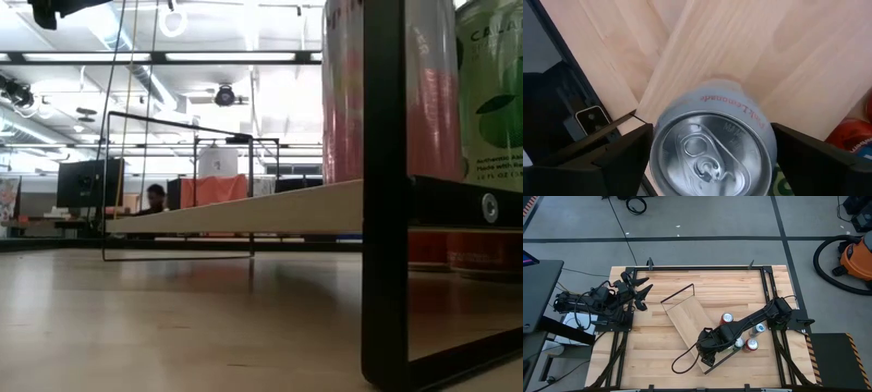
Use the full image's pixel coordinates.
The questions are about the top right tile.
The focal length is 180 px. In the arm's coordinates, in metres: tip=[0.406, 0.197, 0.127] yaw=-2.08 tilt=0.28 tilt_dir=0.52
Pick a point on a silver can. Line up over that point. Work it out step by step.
Silver can: at (713, 144)
Spot straight below the gripper: (713, 128)
Gap right in the image ≈ 0.003 m
Gap up in the image ≈ 0.002 m
Image right, in the arm's axes = (cos(yaw), sin(yaw)) = (cos(-2.08), sin(-2.08)) = (-0.487, -0.873)
Image up, in the arm's axes = (-sin(yaw), cos(yaw)) = (0.873, -0.487)
Move = gap right × image right + gap up × image up = 0.003 × (-0.487, -0.873) + 0.002 × (0.873, -0.487) = (0.000, -0.004) m
Target = tip + move = (0.406, 0.197) + (0.000, -0.004) = (0.406, 0.193) m
Length of the move = √(0.000² + (-0.004)²) = 0.004 m
Lined up before the move (within 0.02 m)? 0.004 < 0.02, so yes
